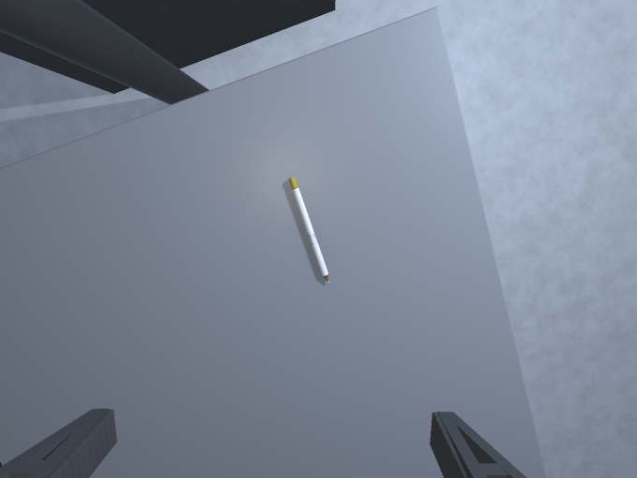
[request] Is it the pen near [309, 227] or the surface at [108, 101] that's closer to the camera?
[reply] the pen near [309, 227]
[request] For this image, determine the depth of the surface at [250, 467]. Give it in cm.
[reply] 46.3 cm
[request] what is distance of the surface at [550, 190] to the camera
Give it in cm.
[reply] 110.3 cm
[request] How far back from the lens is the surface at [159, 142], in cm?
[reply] 38.2 cm
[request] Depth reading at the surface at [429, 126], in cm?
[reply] 37.0 cm
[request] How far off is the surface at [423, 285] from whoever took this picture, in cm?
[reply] 40.5 cm
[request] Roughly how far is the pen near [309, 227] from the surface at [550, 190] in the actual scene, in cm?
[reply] 107.0 cm
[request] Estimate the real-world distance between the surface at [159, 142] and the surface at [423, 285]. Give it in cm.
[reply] 35.1 cm
